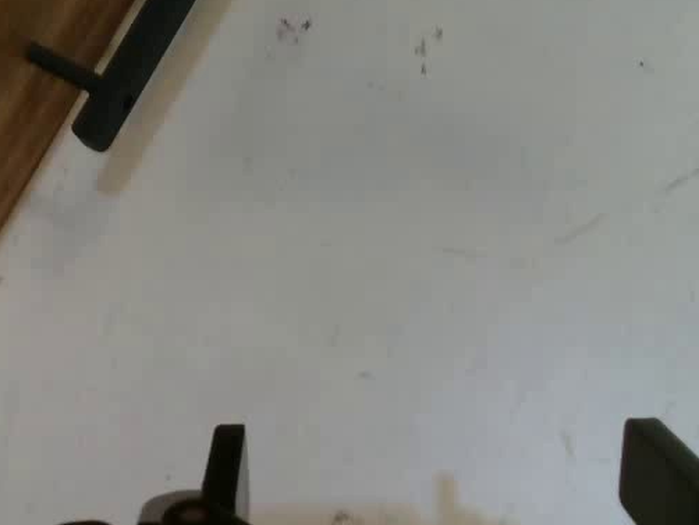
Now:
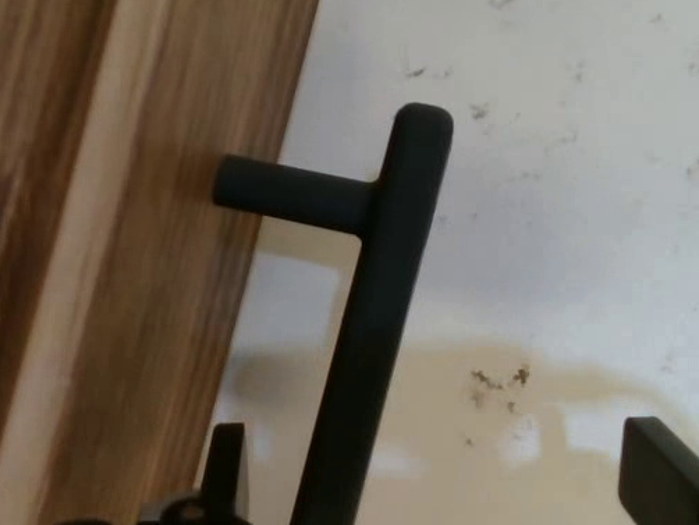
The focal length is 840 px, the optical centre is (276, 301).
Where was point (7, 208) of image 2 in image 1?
out of view
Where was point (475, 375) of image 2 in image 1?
[283, 21]
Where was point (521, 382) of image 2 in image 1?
[306, 28]
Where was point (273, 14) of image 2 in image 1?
out of view
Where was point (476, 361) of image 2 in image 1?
[286, 14]
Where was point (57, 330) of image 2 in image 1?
out of view
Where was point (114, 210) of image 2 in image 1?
out of view
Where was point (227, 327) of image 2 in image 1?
out of view
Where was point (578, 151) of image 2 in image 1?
out of view
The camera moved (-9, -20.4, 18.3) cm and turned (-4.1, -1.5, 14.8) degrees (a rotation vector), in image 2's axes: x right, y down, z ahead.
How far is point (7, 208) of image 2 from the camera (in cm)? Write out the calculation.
In image 1: out of view, so can't triangulate
Depth by eye ~ 15.5 cm
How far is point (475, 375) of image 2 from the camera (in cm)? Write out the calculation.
In image 1: (283, 21)
Lens distortion: small
Corrected for the turn = (283, 21) rotated by (4.1, 1.5, -14.8) degrees = (224, -42)
Shift in y = -42 - 375 = -417 px
Pixels from centre = -42 - 301 = -343 px
Depth = (focal length * move down - pixels from centre * move ahead) / shift = (840 * (-20.4) - (-343) * 18.3) / (-417) = (-17136 - (-6276.9)) / (-417) = -10859.1 / (-417) = 26.0 cm
